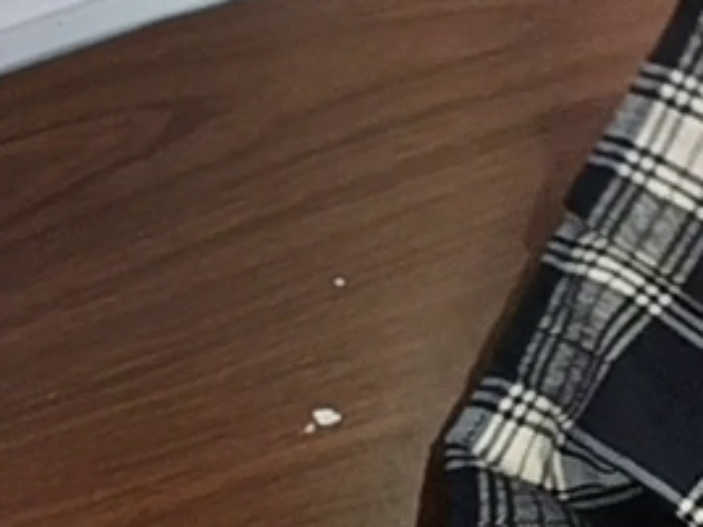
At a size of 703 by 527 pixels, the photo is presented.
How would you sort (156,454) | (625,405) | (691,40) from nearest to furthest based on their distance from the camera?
1. (691,40)
2. (625,405)
3. (156,454)

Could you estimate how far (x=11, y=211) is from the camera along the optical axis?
1.042ft

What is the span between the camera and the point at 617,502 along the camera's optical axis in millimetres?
257

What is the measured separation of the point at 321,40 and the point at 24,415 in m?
0.184

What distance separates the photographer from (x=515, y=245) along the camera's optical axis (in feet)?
1.030

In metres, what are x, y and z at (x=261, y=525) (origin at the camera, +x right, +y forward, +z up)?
(-0.030, 0.276, -0.085)

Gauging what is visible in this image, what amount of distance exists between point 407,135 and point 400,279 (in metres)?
0.058

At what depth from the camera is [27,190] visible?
32.1cm

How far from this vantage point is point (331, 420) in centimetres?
29.0

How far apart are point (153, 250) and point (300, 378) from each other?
0.233 feet

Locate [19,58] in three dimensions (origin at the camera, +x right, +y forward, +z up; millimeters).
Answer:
(-139, 344, 84)

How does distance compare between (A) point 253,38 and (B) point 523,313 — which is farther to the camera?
(A) point 253,38

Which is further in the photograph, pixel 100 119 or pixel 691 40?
pixel 100 119

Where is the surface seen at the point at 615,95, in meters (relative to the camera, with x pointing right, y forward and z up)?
(0.106, 0.338, 0.067)

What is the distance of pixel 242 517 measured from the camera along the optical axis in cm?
27.7

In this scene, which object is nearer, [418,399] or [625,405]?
[625,405]

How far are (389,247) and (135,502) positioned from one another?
0.409ft

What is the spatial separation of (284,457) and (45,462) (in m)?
0.082

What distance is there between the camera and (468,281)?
30.8cm

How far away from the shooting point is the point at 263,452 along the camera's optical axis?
0.286m

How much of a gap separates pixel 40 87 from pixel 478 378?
0.677ft

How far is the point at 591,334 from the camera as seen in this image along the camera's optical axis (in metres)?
0.254

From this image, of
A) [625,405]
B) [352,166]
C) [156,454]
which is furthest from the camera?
[352,166]
